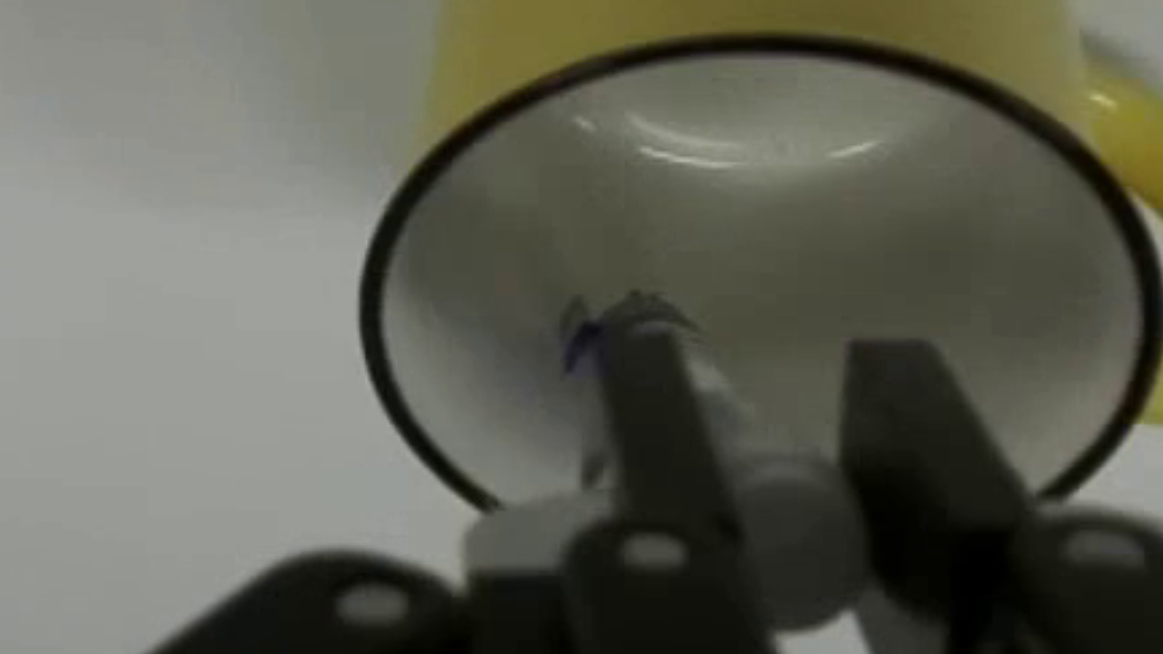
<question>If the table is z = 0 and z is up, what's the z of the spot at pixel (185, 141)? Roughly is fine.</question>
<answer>approx. 0 mm</answer>
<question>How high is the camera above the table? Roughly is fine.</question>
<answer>approx. 249 mm</answer>
